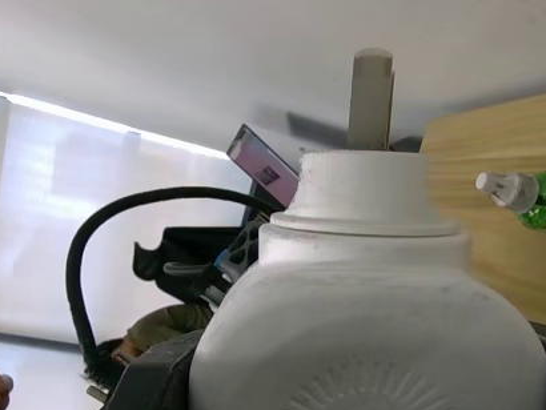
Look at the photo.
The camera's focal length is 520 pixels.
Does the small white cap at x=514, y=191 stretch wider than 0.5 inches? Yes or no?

yes

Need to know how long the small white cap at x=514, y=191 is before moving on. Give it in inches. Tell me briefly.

About 1.6 inches.

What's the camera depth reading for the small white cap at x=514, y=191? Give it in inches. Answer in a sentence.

It's about 14.7 inches away.

